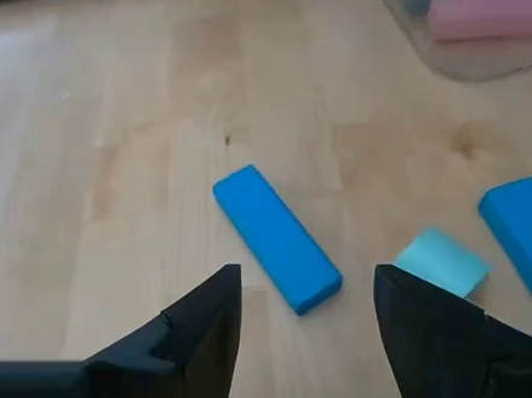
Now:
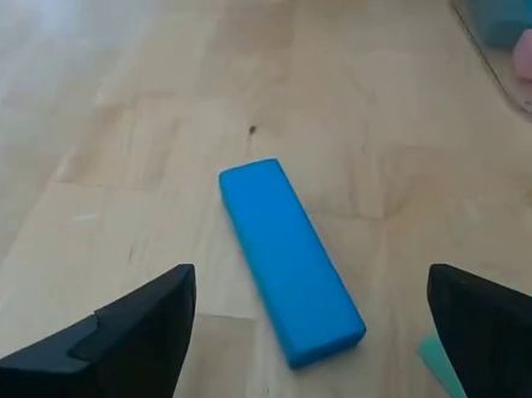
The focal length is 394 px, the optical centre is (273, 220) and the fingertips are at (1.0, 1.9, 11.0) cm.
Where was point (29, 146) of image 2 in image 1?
[56, 198]
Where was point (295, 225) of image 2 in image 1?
[280, 218]
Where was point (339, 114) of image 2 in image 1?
[294, 108]
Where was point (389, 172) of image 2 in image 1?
[341, 149]
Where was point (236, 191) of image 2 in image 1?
[229, 199]
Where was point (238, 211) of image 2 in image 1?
[234, 213]
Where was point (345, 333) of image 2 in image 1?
[329, 282]
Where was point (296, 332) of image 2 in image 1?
[294, 289]
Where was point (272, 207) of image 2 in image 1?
[258, 205]
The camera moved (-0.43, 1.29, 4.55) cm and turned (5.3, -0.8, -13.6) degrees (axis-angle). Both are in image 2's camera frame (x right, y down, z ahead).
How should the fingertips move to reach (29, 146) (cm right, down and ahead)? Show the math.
Same point in image 1: (56, 198)
Lens distortion: small
Corrected for the turn = (56, 198) rotated by (-5.3, 0.8, 13.6) degrees = (71, 185)
Disparity in x = 71 - 29 = 42 px
Pixels from centre = 71 - 273 = -202 px
Depth = (focal length * move right - pixels from centre * move ahead) / disparity = (394 * (-0.43) - (-202) * 4.55) / 42 = (-169.42 - (-919.1)) / 42 = 749.68 / 42 = 17.8 cm
Right of the camera = (x - centre x) * depth / focal length = (29 - 273) * 17.8 / 394 = -11.0 cm
Down from the camera = (y - centre y) * depth / focal length = (146 - 220) * 17.8 / 394 = -3.3 cm
From the fingertips = (right, down, depth) - fingertips = (-11.0, -3.3, 17.8) - (1.0, 1.9, 11.0) = (-12.0, -5.2, 6.8) cm
Would the fingertips close on that exact spot? no
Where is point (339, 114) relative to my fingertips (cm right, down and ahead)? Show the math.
Same point in image 1: (294, 108)
Lens distortion: small
Corrected for the turn = (294, 108) rotated by (-5.3, 0.8, 13.6) degrees = (320, 155)
Disparity in y = 155 - 114 = 41 px
Pixels from centre = 155 - 220 = -65 px
Depth = (focal length * move down - pixels from centre * move ahead) / disparity = (394 * 1.29 - (-65) * 4.55) / 41 = (508.26 - (-295.75)) / 41 = 804.01 / 41 = 19.6 cm
Right of the camera = (x - centre x) * depth / focal length = (339 - 273) * 19.6 / 394 = 3.3 cm
Down from the camera = (y - centre y) * depth / focal length = (114 - 220) * 19.6 / 394 = -5.3 cm
From the fingertips = (right, down, depth) - fingertips = (3.3, -5.3, 19.6) - (1.0, 1.9, 11.0) = (2.3, -7.2, 8.6) cm
Would the fingertips close on that exact spot? no
